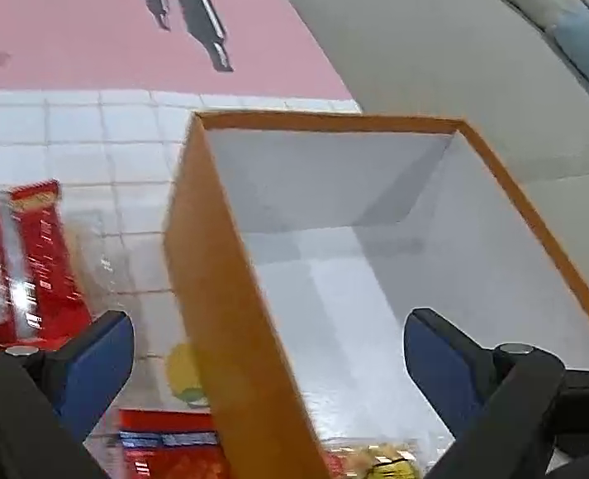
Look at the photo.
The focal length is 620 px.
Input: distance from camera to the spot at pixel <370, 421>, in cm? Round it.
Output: It's 38 centimeters away.
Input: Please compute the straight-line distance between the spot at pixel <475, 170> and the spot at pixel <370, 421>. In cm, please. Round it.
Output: Roughly 19 centimeters in a straight line.
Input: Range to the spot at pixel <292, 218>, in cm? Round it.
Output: 46 centimeters or so.
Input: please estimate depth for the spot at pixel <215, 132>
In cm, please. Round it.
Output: 36 centimeters or so.
